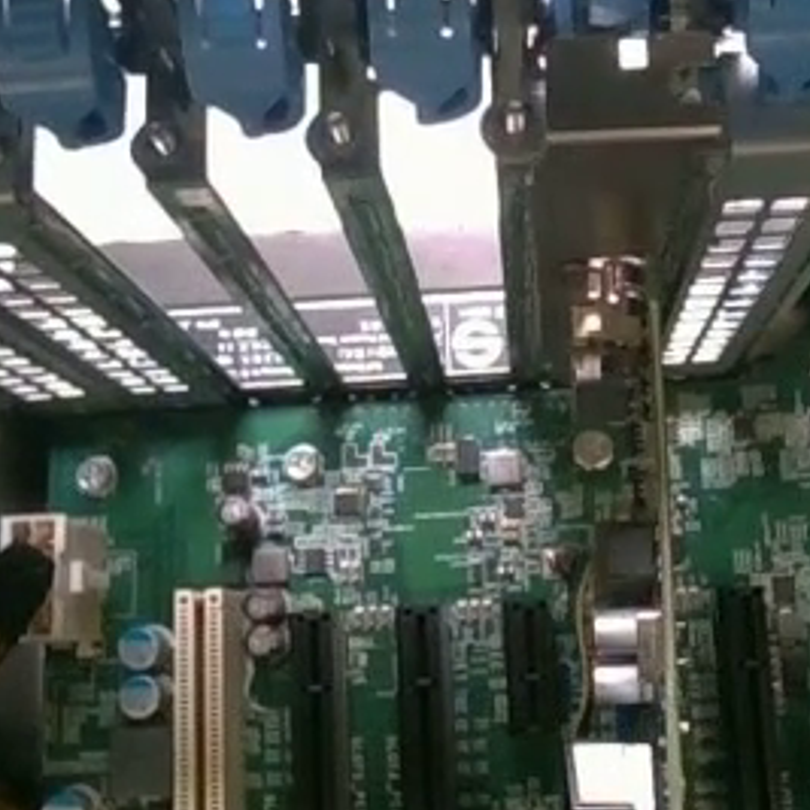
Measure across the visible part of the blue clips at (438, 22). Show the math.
Actual span ≈ 1.2 cm
Opposite edges: (368, 27), (477, 20)
Apparent span = √((477 − 368)² + (27 − 20)²) = 109 px
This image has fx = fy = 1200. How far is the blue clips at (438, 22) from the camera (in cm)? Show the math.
Distance from the camera = focal length × actual span / apparent span = 1200 × 1.2 / 109 = 13.2 cm
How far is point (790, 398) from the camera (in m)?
0.243
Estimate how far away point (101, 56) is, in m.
0.129
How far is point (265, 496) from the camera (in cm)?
23.9
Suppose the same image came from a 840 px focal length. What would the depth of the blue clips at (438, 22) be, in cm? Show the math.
Distance from the camera = focal length × actual span / apparent span = 840 × 1.2 / 109 = 9.2 cm
